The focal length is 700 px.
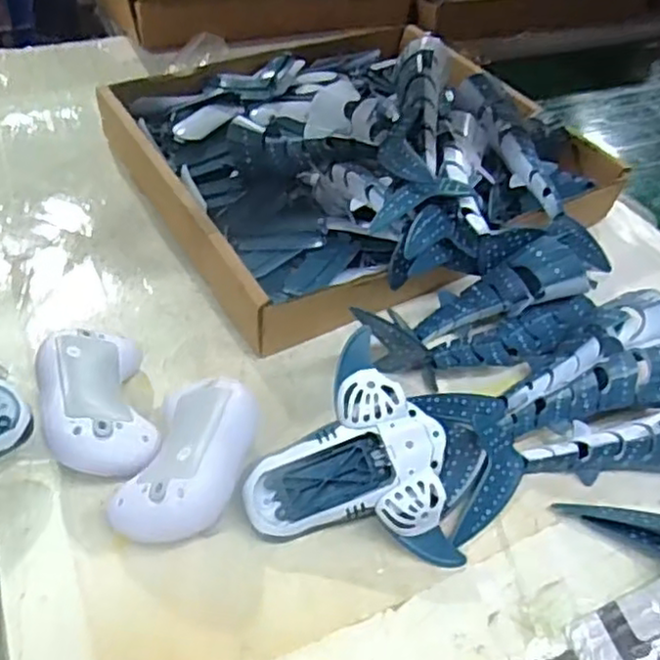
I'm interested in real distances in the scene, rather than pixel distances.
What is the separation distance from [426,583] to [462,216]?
0.261 meters

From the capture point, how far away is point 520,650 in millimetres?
383

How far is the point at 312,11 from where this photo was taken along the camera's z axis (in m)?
0.907

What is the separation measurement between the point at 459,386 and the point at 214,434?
20.6cm

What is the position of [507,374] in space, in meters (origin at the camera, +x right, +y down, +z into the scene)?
(0.133, 0.034, 0.525)

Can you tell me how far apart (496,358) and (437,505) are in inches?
5.61

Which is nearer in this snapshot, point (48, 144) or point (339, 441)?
point (339, 441)

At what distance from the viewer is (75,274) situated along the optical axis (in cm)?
57.5

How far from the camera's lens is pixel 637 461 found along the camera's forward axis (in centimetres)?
46.2

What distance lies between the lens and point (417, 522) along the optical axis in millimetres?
408

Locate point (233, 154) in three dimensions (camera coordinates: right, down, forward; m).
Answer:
(-0.085, -0.153, 0.607)

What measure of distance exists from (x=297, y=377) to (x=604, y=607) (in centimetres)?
24.5

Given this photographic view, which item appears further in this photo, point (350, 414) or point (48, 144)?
point (48, 144)

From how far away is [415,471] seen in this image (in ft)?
1.329

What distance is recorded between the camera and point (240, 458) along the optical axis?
413 mm

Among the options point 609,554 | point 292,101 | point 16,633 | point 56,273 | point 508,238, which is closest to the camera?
point 16,633

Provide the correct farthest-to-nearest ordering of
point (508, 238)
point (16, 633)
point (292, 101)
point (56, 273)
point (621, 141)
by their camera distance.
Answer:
1. point (621, 141)
2. point (292, 101)
3. point (56, 273)
4. point (508, 238)
5. point (16, 633)

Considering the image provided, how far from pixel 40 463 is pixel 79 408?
0.058 metres

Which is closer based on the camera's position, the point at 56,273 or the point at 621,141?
the point at 56,273

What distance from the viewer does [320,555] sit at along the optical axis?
41.4 centimetres

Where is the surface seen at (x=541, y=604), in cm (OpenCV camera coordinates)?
(12.1, 15.7, 40.1)

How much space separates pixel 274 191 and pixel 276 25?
38.3 cm

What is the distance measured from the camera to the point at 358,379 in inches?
16.59
